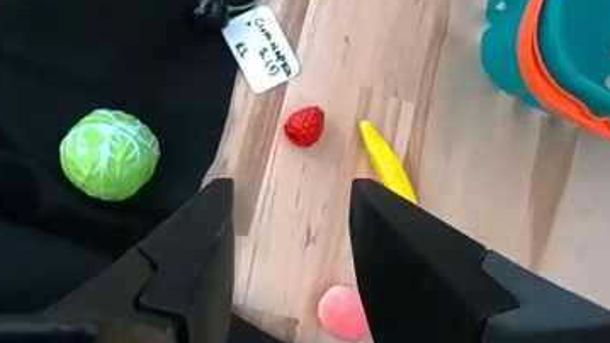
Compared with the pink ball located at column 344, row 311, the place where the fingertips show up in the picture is higher.
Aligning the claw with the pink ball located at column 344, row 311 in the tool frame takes 4 centimeters right and 17 centimeters down.
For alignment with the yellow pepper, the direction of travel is right.
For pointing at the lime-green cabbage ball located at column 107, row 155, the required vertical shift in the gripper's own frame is down.
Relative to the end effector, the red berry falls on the right.
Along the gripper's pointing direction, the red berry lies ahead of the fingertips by 22 centimeters.
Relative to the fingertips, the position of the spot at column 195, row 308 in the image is lower.
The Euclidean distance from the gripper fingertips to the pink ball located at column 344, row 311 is 24 centimeters.
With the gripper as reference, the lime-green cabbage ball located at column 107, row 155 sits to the left.
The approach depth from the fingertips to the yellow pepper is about 22 centimeters.
